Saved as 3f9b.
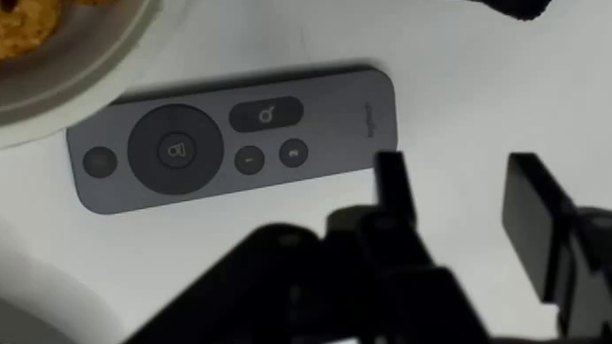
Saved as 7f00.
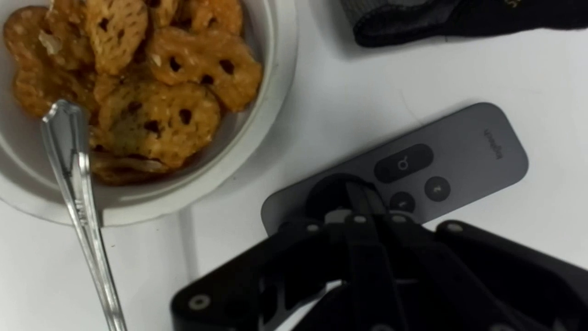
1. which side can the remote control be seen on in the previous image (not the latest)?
left
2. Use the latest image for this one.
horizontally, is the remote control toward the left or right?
right
